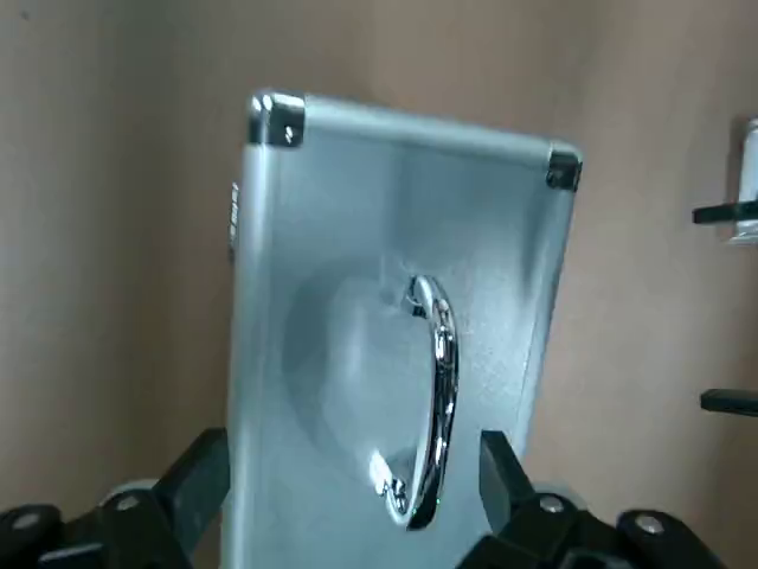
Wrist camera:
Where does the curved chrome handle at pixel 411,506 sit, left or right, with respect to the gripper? Right!
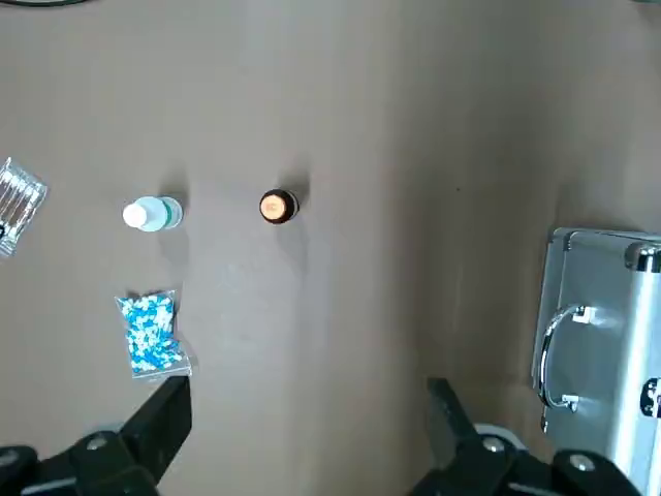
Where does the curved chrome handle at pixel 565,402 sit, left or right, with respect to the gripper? Right!
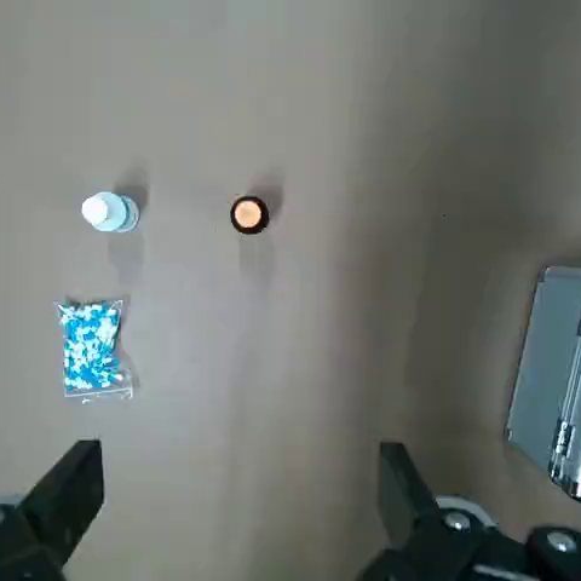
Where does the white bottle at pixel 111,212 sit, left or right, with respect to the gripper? Left!
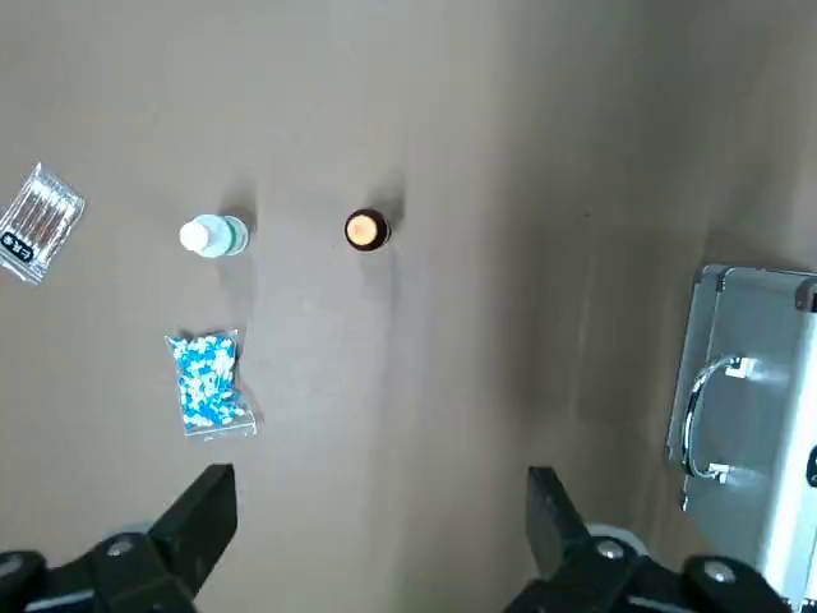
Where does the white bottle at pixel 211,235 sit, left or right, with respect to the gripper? Left!
